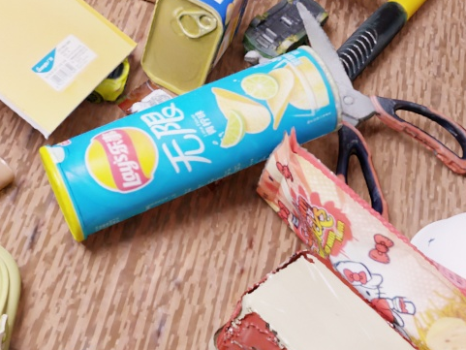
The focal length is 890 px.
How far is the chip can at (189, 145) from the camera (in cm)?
64.1
